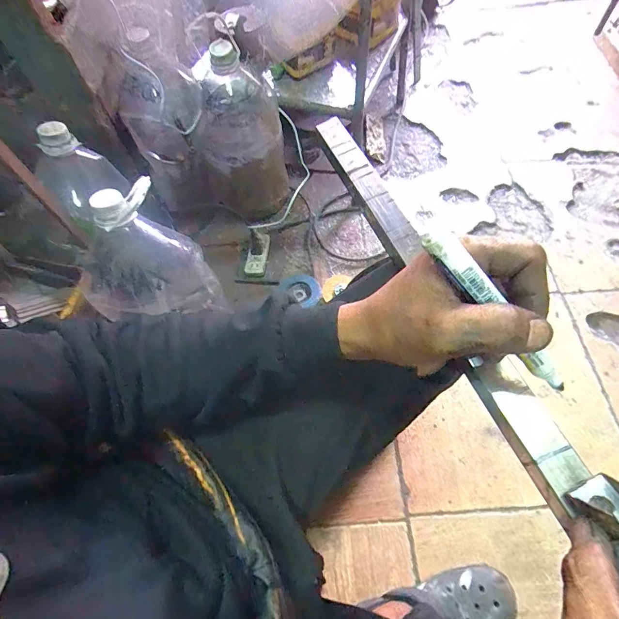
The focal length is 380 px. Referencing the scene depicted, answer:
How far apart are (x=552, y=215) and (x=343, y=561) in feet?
3.01

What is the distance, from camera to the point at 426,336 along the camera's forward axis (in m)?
0.20

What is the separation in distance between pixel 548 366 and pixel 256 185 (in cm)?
74.7

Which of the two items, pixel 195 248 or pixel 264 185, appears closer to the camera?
pixel 195 248

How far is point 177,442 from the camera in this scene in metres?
0.34

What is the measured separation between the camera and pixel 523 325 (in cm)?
19.0

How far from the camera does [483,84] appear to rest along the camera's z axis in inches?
50.81

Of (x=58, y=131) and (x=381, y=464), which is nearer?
(x=58, y=131)

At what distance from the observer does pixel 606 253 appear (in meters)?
0.89

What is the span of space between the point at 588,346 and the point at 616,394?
10.1 cm

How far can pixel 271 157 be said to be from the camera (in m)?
0.78

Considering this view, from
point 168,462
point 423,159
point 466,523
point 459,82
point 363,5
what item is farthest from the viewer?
point 459,82

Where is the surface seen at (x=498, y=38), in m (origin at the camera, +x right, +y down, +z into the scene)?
(0.722, -1.035, 1.447)

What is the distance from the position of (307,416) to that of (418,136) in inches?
41.75

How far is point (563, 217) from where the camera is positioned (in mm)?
950

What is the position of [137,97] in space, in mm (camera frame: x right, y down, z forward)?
(-310, -381, 682)

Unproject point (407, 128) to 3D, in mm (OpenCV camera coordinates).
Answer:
(303, -558, 1169)

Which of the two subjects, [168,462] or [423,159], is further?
[423,159]

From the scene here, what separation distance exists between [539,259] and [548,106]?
4.353ft

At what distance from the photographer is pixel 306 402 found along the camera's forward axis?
319 mm

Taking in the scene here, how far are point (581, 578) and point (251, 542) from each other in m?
0.22

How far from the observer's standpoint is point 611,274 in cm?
85.5

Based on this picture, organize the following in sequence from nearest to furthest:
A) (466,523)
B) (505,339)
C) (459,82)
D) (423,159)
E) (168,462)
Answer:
(505,339) < (168,462) < (466,523) < (423,159) < (459,82)
